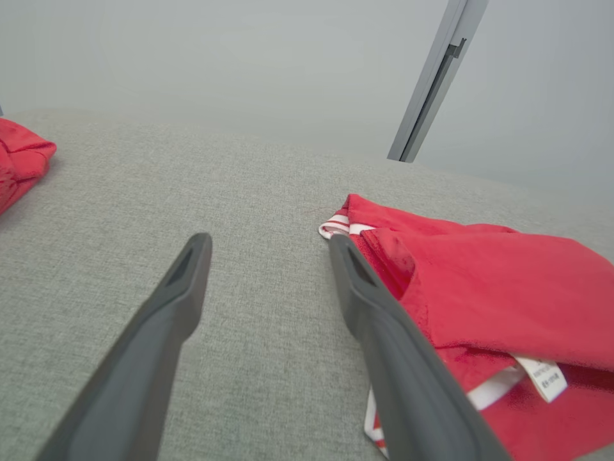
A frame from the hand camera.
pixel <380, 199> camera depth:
31.8 cm
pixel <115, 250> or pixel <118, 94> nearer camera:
pixel <115, 250>
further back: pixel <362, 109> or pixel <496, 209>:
pixel <362, 109>
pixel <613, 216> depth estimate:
42.7 cm
